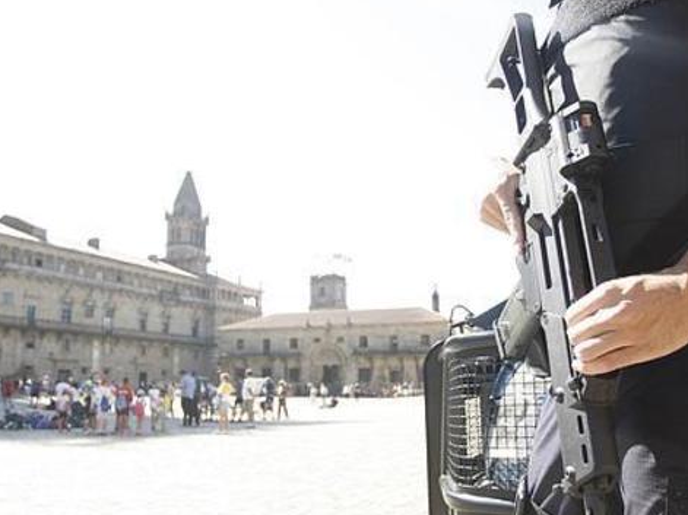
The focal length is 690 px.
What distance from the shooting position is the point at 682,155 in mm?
1297

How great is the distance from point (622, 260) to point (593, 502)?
448mm

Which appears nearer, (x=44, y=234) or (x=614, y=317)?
(x=614, y=317)

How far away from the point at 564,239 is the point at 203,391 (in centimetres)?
2983

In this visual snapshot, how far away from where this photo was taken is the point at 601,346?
1135 mm

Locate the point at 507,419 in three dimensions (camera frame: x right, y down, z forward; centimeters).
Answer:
(52, 52, 222)

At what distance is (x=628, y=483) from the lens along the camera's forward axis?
1.19 m

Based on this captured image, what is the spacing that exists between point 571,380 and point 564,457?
0.16 meters

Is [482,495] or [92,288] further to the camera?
[92,288]

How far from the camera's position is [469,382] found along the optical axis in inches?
92.2

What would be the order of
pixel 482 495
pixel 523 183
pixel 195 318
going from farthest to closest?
1. pixel 195 318
2. pixel 482 495
3. pixel 523 183

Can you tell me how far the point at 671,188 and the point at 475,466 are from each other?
127 centimetres

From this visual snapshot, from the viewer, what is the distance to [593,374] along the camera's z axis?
1188mm

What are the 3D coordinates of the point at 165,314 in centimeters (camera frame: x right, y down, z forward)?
(-1836, 588, 7060)

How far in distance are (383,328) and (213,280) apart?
22.0 metres

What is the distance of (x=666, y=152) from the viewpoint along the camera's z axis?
4.28 feet

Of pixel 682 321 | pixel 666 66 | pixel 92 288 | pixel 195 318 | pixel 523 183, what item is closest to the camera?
pixel 682 321

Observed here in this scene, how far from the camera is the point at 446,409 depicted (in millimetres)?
2448

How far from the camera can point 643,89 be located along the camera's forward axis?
4.42 ft

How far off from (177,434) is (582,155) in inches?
756

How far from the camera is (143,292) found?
223 feet

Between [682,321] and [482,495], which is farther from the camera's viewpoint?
[482,495]

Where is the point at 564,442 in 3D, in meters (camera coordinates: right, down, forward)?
(0.42, 0.35, 1.31)
